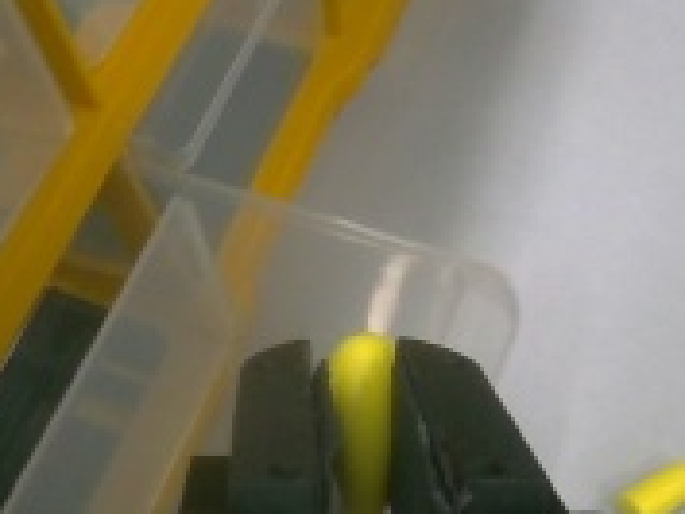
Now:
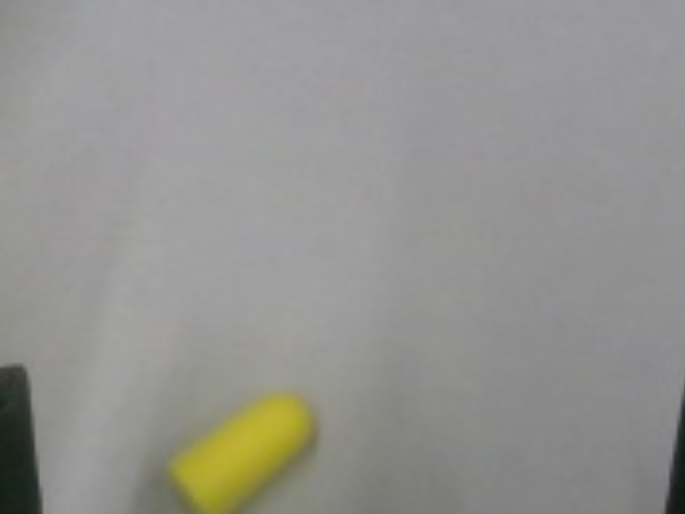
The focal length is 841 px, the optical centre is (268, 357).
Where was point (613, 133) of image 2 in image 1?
out of view
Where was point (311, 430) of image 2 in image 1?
out of view
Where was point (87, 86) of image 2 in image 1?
[548, 259]
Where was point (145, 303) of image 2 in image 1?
[593, 398]
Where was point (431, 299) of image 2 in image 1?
out of view
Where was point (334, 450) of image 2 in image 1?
out of view
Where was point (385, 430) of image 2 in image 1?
out of view
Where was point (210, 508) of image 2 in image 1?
out of view
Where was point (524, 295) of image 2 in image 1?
out of view
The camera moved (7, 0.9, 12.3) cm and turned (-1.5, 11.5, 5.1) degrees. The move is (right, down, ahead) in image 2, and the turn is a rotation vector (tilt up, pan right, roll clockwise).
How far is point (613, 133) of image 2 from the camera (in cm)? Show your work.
Same point in image 1: out of view, so can't triangulate
Depth by eye ≈ 16.8 cm
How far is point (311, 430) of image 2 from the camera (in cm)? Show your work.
Same point in image 1: out of view, so can't triangulate
Depth by eye ≈ 13.7 cm
